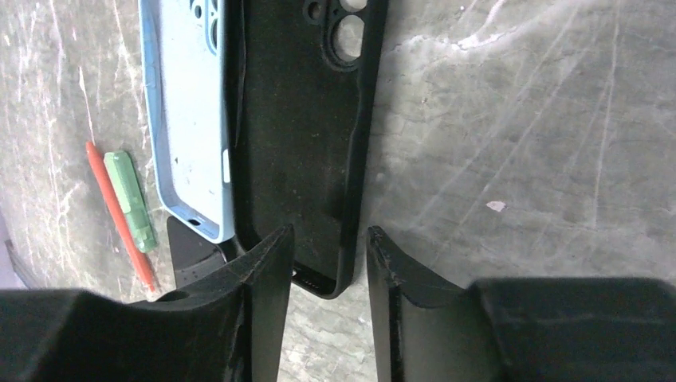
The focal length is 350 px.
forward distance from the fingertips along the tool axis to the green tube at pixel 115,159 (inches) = 4
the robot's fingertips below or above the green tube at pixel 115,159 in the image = below
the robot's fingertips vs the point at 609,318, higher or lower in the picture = higher
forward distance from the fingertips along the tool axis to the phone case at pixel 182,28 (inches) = 4
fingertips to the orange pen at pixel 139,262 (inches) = 9
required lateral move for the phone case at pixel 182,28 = left
